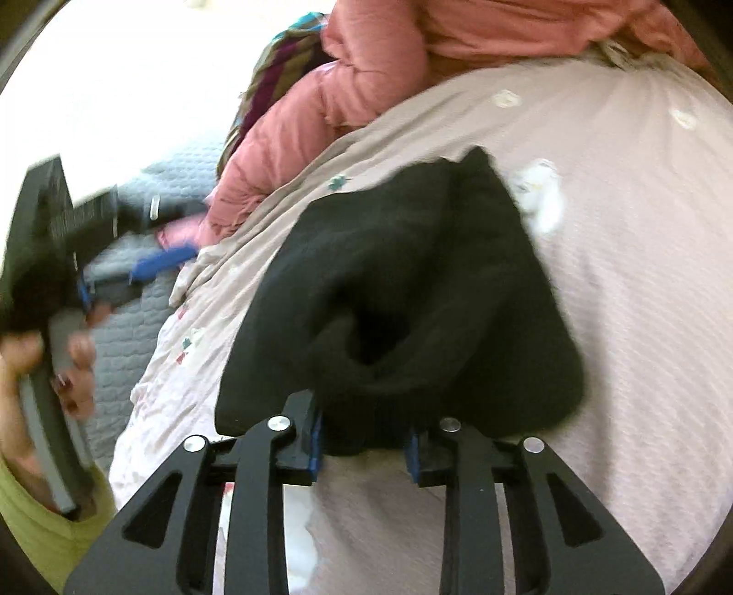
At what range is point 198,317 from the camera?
1.724 ft

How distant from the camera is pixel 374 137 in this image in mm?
415

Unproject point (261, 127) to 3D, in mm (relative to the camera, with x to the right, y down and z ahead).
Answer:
(-230, -391, 512)

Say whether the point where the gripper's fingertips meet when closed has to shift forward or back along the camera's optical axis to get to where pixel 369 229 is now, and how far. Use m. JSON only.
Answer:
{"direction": "forward", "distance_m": 0.021}

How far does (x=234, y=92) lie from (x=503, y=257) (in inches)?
89.35

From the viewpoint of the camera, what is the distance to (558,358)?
0.09 m

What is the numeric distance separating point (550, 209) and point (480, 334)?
127 mm

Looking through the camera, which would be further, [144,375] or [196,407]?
[144,375]

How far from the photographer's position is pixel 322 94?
1.370 feet

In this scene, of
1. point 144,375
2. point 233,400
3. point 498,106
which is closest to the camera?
point 233,400

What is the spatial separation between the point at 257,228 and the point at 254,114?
289mm

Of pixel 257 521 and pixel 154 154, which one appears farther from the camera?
pixel 154 154

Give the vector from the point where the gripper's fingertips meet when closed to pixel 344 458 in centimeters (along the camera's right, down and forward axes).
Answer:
(-1.2, 4.8, 0.4)

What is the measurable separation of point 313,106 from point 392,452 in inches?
21.66

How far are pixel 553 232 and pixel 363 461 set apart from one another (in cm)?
17.1

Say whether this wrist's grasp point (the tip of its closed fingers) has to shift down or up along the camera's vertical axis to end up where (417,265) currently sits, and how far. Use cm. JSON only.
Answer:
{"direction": "up", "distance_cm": 5.1}

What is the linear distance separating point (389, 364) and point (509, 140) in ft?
0.83

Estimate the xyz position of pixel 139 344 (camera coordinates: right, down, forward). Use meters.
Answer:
(-0.713, 0.138, 0.673)

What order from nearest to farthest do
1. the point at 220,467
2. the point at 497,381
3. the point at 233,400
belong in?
the point at 220,467 < the point at 497,381 < the point at 233,400

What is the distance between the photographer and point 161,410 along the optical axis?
396 millimetres

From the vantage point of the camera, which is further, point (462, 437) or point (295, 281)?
point (295, 281)

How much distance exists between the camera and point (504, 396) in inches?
3.55

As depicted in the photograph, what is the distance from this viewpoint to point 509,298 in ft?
0.32

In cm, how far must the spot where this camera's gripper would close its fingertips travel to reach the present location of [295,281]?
6.9

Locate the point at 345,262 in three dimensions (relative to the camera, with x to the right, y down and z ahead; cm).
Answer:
(-0.9, -1.9, 13.8)

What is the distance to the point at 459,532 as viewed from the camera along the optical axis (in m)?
0.04

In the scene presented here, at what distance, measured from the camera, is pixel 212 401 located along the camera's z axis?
284 mm
